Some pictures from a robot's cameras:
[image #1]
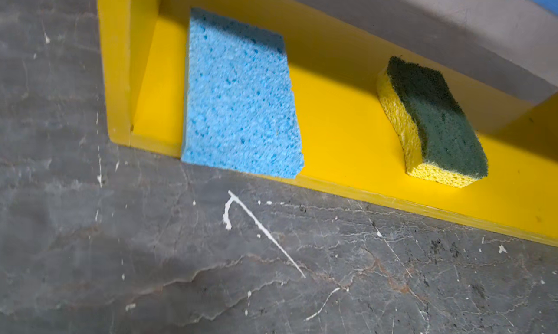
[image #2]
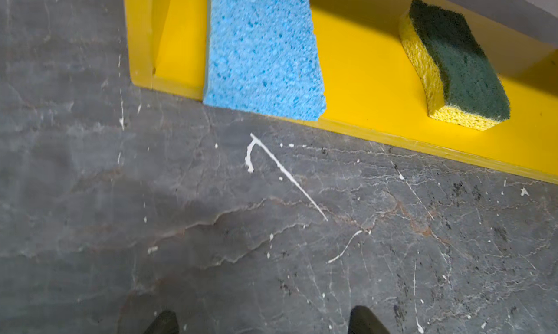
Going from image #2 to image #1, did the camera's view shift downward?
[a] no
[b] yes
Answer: a
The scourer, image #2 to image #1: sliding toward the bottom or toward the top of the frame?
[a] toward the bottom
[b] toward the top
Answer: a
